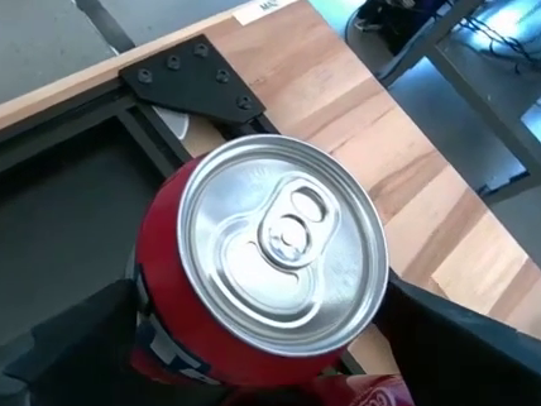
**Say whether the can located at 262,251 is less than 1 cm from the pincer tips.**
nope

